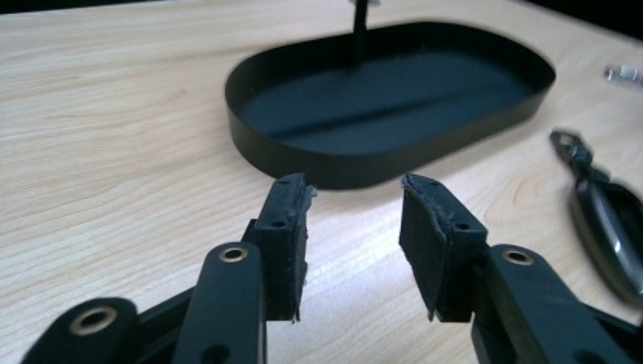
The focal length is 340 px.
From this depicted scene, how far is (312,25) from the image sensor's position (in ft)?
1.29

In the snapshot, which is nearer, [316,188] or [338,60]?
[316,188]

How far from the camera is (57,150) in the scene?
0.22 meters

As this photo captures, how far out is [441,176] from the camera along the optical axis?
0.718 ft

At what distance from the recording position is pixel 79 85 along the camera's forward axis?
11.13 inches

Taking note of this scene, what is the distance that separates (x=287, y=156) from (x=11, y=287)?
0.15 m

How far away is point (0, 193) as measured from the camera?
0.644 ft

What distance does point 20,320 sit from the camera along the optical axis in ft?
0.48

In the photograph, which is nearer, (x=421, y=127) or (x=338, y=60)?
(x=421, y=127)

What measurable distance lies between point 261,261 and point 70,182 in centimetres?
19.5

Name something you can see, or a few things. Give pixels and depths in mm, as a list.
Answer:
- fob (611, 221): 178 mm
- tray (381, 96): 281 mm

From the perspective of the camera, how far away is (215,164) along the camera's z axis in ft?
0.72

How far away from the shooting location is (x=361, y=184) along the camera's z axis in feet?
0.68

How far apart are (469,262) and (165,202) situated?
0.17 metres

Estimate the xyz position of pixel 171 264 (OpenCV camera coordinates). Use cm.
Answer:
(-7.5, 4.1, 16.8)

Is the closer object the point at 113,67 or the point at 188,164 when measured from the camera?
the point at 188,164

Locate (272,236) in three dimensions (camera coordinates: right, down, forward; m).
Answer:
(-0.011, 0.012, 0.076)

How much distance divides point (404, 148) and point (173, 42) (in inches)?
11.03
